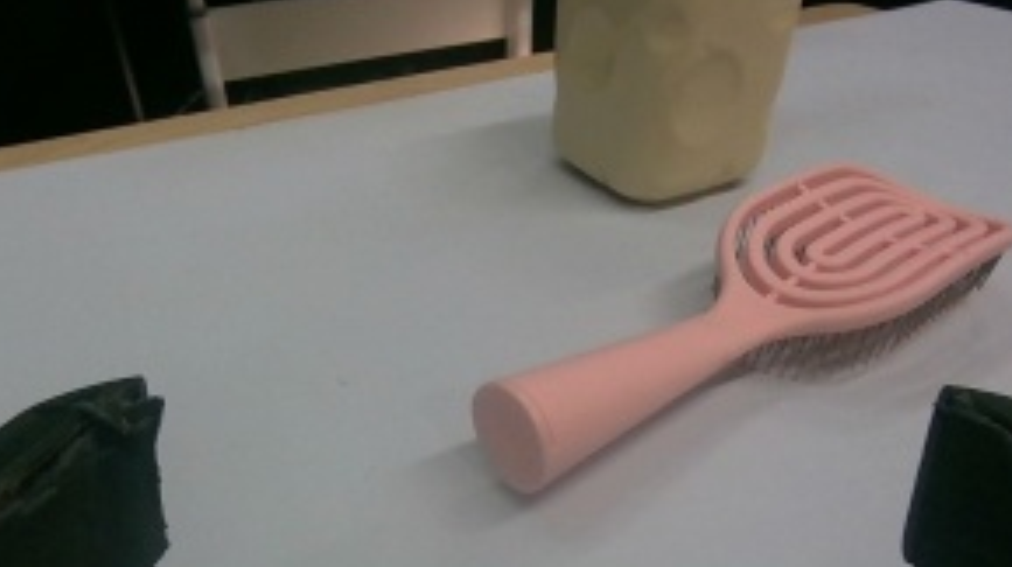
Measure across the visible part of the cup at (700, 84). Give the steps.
True size: about 9.7 cm
Opposite edges: (558, 84), (779, 84)
Size in pixels = 779 - 558 = 221 px
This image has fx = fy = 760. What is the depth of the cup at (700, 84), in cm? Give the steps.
Depth = focal length * true size / size in pixels = 760 * 9.7 / 221 = 33.4 cm
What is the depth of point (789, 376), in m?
0.255
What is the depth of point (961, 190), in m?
0.361
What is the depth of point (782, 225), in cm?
27.2
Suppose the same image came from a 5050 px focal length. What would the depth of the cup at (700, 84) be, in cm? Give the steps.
Depth = focal length * true size / size in pixels = 5050 * 9.7 / 221 = 221.7 cm
